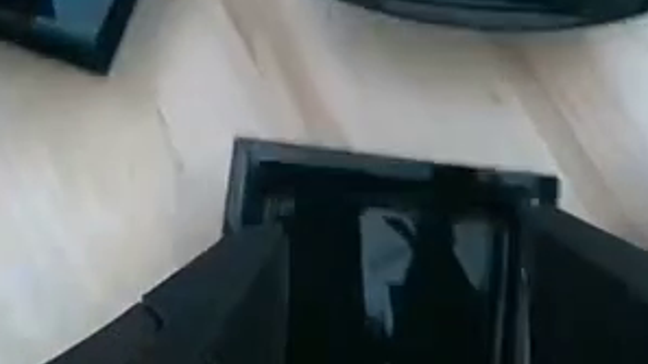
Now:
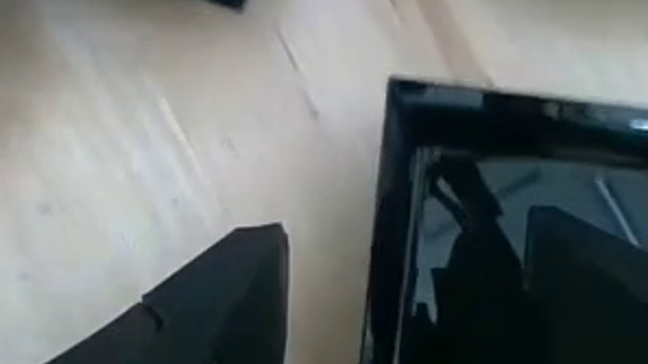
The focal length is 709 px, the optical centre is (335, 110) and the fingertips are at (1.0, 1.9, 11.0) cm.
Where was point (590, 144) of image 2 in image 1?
[423, 196]
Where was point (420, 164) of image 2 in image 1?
[269, 214]
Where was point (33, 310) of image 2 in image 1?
out of view
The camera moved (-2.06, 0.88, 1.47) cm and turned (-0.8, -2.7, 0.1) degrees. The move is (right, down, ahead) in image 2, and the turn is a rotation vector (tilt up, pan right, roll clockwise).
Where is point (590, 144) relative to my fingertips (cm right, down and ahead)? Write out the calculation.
Match in image 1: (423, 196)
Lens distortion: small
With the camera's turn undone = (423, 196) rotated by (0.8, 2.7, -0.1) degrees = (457, 186)
Parallax in x = 457 − 590 = -133 px
Pixels from centre = 457 − 335 = 122 px
Depth = (focal length × move right − pixels from centre × move ahead) / parallax = (709 × (-2.06) − 122 × 1.47) / (-133) = (-1460.54 − 179.34) / (-133) = -1639.88 / (-133) = 12.3 cm
Right of the camera = (x − centre x) × depth / focal length = (590 − 335) × 12.3 / 709 = 4.4 cm
Down from the camera = (y − centre y) × depth / focal length = (144 − 110) × 12.3 / 709 = 0.6 cm
Offset = (right, down, depth) − fingertips = (4.4, 0.6, 12.3) − (1.0, 1.9, 11.0) = (3.4, -1.3, 1.3) cm
Between the fingers? no
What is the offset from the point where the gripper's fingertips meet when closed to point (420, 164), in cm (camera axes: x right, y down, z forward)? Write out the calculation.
Match in image 1: (269, 214)
Lens distortion: small
With the camera's turn undone = (269, 214) rotated by (0.8, 2.7, -0.1) degrees = (303, 204)
Parallax in x = 303 − 420 = -117 px
Pixels from centre = 303 − 335 = -32 px
Depth = (focal length × move right − pixels from centre × move ahead) / parallax = (709 × (-2.06) − (-32) × 1.47) / (-117) = (-1460.54 − (-47.04)) / (-117) = -1413.5 / (-117) = 12.1 cm
Right of the camera = (x − centre x) × depth / focal length = (420 − 335) × 12.1 / 709 = 1.5 cm
Down from the camera = (y − centre y) × depth / focal length = (164 − 110) × 12.1 / 709 = 0.9 cm
Offset = (right, down, depth) − fingertips = (1.5, 0.9, 12.1) − (1.0, 1.9, 11.0) = (0.5, -1.0, 1.1) cm
Between the fingers? maybe
